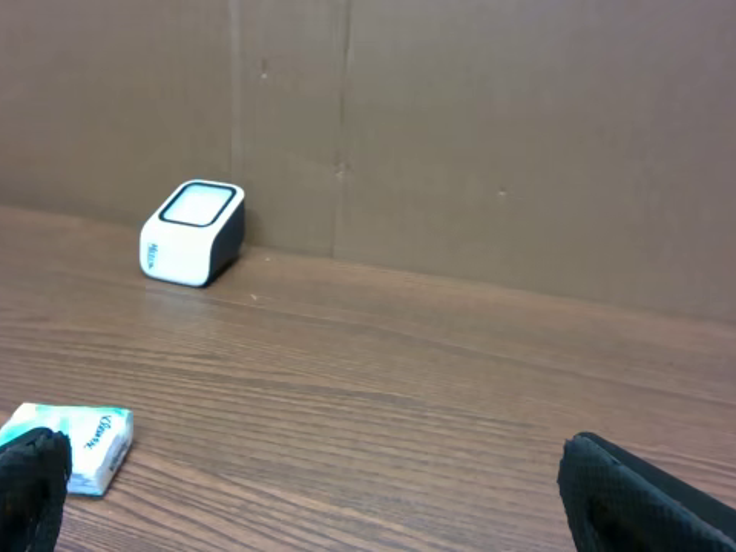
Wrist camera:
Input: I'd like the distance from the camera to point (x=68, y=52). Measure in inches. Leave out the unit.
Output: 24.8
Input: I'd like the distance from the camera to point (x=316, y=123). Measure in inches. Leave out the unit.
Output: 23.2
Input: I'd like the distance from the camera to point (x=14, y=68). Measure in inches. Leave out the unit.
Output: 26.2
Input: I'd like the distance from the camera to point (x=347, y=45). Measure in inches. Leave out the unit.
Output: 21.6
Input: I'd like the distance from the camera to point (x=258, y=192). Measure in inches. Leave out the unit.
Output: 25.2
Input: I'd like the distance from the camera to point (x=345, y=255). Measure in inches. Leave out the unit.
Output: 25.5
